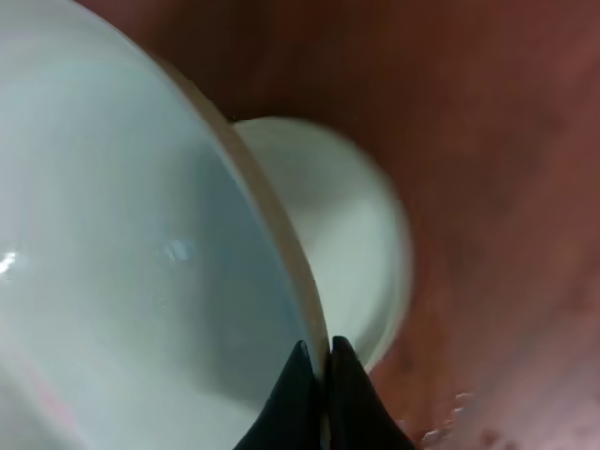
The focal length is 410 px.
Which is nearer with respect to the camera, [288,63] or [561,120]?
[561,120]

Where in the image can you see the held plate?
[90, 238]

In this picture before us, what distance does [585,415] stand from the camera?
7.88 inches

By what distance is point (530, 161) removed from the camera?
0.216 meters

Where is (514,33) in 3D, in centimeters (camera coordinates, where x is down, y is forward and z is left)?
(-10.7, 22.1, -12.0)

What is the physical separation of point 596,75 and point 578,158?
0.146 feet

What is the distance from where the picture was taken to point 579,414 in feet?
0.660

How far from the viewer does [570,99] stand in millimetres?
211

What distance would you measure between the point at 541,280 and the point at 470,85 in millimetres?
115

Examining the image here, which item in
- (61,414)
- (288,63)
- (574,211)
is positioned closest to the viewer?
(61,414)

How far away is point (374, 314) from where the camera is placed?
0.239m

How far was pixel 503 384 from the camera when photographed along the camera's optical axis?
21.6 centimetres

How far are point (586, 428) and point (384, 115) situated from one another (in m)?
0.199

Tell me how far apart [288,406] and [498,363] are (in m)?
0.194

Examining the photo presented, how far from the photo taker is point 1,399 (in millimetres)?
162

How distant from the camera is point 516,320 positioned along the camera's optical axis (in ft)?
0.705

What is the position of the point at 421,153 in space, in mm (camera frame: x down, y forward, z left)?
(-43, 238, -72)

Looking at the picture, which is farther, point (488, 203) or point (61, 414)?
point (488, 203)
